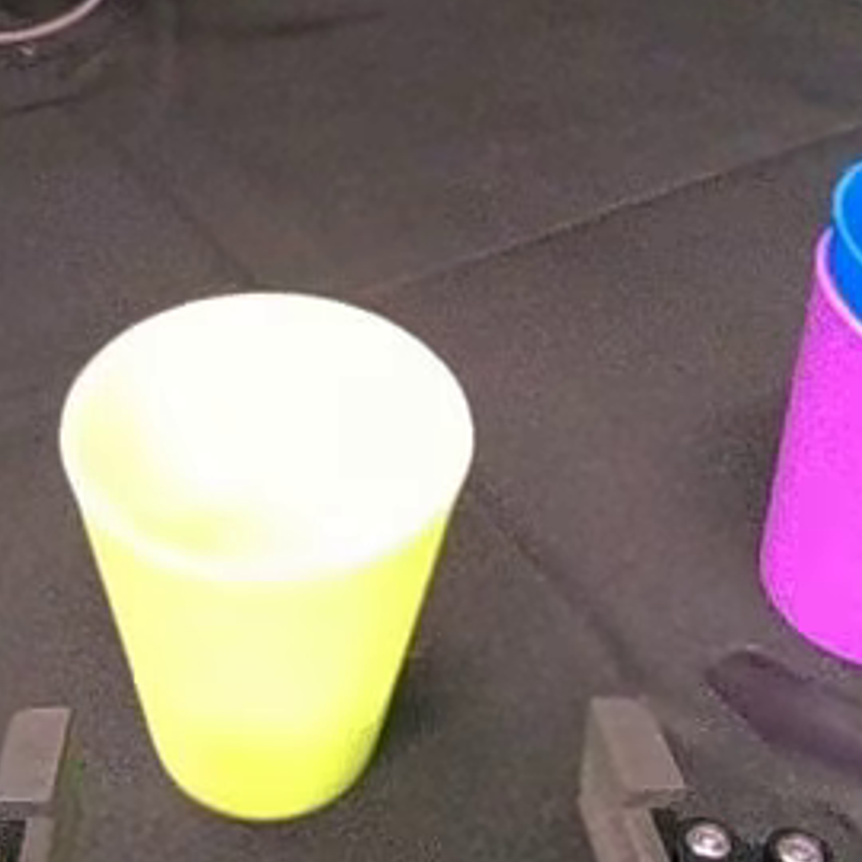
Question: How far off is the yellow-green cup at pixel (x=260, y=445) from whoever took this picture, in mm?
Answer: 227 millimetres

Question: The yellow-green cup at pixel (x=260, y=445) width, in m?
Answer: 0.056 metres

